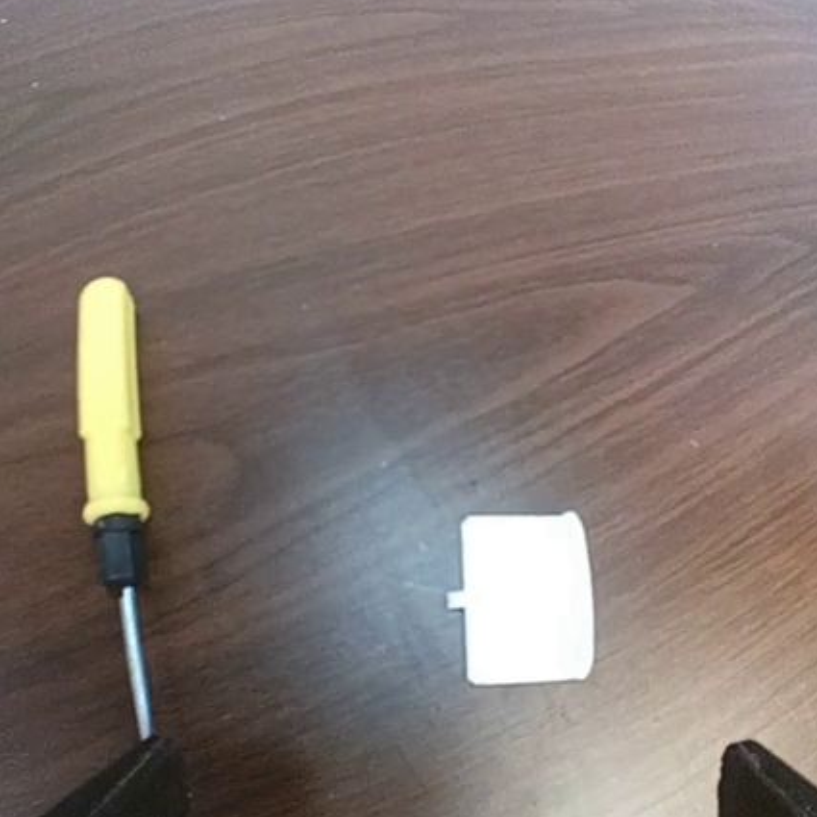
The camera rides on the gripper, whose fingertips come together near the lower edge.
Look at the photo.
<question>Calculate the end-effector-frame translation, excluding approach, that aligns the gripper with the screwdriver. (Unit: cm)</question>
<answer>9.7cm to the left, 2.5cm up</answer>
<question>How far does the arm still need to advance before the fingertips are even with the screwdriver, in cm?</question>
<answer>approximately 9.2cm</answer>
